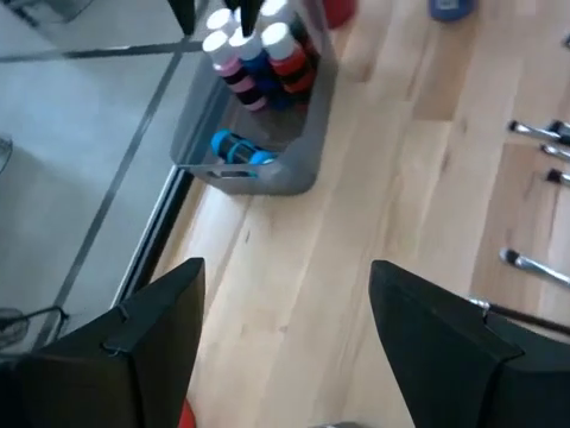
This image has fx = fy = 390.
Along the tool axis, the grey bin at (283, 177) sits beyond the tool tip by 26.8 cm.
To be level with the white cap at (278, 39), the gripper must still advance 29.4 cm.
Viewed through the wrist-mounted camera, the white cap at (278, 39) is displaced vertically from the gripper's boresight by 8.9 cm up.
